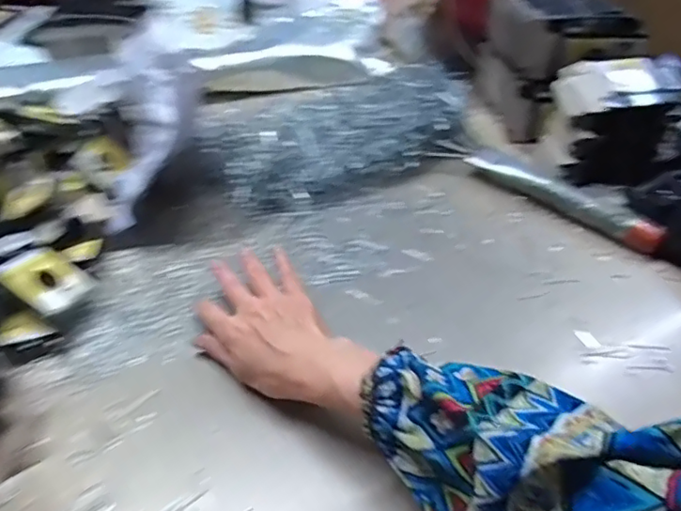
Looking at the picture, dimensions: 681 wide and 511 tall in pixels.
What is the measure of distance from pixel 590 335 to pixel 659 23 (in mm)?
564

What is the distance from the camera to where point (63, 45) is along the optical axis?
83.2cm

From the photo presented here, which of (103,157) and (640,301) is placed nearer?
(640,301)

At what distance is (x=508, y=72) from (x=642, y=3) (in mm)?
309

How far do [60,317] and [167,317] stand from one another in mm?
97

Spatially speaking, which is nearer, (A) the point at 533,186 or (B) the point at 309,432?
(B) the point at 309,432

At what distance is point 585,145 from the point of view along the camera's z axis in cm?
60.9

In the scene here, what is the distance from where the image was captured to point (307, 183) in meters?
0.612

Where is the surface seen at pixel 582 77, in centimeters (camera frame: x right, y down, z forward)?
(25.0, -18.4, 59.6)

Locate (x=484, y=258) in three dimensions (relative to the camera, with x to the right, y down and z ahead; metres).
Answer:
(0.141, 0.003, 0.566)

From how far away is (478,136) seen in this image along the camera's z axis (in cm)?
73.3

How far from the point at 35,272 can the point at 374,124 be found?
0.367 m

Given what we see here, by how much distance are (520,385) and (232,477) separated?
0.219 meters

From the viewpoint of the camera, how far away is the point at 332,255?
58.5cm

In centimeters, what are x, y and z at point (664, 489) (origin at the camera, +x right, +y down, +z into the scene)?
(14.7, 10.6, 26.2)

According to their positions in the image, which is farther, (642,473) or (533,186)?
(533,186)

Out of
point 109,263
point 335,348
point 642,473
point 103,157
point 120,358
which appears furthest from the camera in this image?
point 103,157

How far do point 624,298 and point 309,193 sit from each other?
1.057 feet

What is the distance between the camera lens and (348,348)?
1.405 feet

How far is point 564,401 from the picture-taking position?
35.0 centimetres

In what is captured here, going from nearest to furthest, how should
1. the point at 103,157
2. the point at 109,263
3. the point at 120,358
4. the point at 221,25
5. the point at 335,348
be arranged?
the point at 335,348 → the point at 120,358 → the point at 109,263 → the point at 103,157 → the point at 221,25

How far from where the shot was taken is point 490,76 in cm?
69.2

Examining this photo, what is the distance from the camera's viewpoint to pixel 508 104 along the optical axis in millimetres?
693
